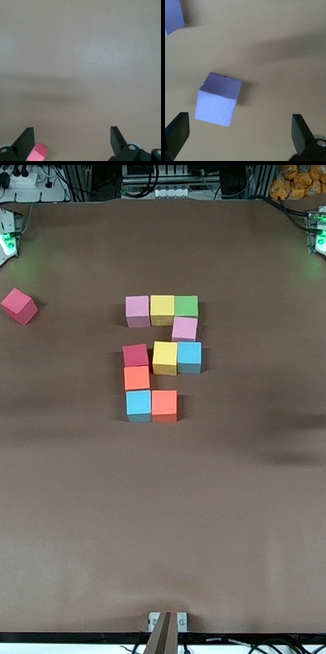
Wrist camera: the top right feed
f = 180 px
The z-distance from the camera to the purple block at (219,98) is 26.9 cm.
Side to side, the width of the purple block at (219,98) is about 6.1 cm.
